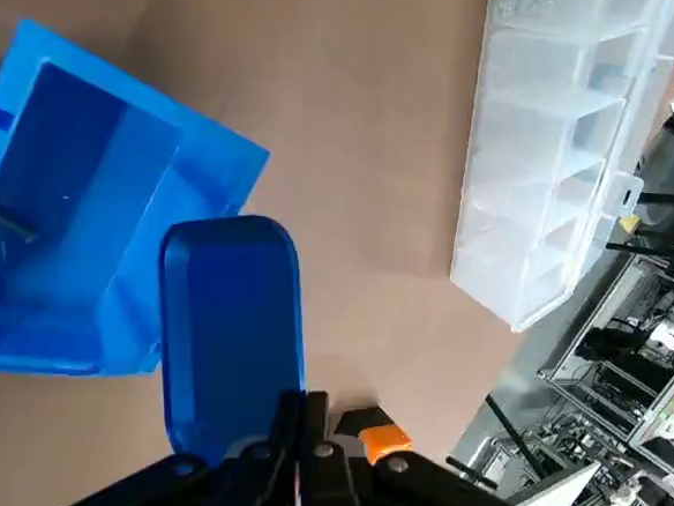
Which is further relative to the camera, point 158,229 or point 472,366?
point 472,366

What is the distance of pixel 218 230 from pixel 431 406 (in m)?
0.61

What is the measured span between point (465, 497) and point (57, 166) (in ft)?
0.83

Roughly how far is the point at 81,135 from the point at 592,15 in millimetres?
336

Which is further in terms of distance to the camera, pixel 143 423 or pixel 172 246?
pixel 143 423

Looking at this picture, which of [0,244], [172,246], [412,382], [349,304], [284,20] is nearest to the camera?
[172,246]

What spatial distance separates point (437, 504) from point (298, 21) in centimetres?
28.2

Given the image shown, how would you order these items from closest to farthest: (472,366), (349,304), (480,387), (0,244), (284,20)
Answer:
(0,244) → (284,20) → (349,304) → (472,366) → (480,387)

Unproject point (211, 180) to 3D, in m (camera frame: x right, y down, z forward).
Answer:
(-0.068, -0.039, 0.240)

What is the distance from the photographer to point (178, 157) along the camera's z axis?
0.27 meters

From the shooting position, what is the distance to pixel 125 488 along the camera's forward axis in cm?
9.5

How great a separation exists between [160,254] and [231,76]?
0.534ft

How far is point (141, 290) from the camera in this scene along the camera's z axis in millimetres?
263

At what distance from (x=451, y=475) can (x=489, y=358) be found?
2.260 ft

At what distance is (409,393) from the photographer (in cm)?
62.2

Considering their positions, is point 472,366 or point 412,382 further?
point 472,366

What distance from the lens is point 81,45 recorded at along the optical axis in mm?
224

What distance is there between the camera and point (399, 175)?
1.333ft

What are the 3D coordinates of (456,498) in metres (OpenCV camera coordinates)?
(0.024, 0.049, 0.090)

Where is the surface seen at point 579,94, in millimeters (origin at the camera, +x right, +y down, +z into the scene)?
(183, -120, 337)

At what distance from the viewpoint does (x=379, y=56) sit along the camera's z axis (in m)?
0.33

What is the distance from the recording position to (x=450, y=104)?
40.2 centimetres

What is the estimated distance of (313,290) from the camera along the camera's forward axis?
0.41 metres
